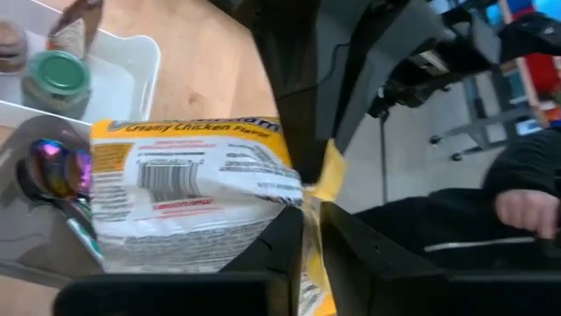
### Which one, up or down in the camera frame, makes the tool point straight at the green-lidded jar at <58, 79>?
Go up to aim at the green-lidded jar at <58, 79>.

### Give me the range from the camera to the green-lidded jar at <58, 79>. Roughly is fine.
It's about 258 millimetres away.

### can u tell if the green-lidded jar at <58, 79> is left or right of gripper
The green-lidded jar at <58, 79>? left.

